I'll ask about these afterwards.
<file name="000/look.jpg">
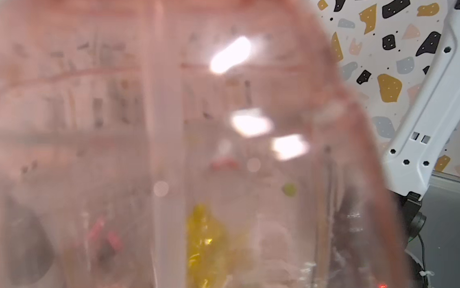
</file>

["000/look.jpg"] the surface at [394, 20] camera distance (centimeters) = 60.5
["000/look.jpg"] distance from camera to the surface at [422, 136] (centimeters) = 36.0
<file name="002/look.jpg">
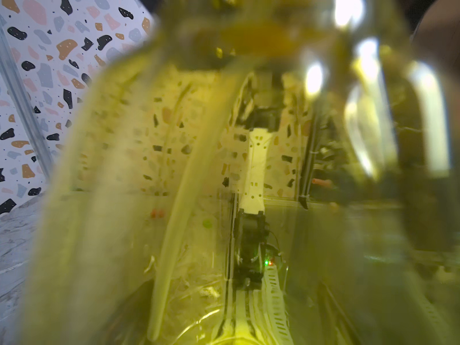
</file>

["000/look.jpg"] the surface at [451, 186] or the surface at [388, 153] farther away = surface at [451, 186]
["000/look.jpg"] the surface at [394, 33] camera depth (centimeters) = 61.4
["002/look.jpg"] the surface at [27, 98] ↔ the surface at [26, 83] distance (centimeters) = 4.4
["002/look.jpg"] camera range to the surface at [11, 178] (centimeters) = 68.4
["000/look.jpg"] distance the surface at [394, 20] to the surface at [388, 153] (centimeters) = 34.1
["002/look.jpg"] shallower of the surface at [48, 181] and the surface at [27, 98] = surface at [27, 98]
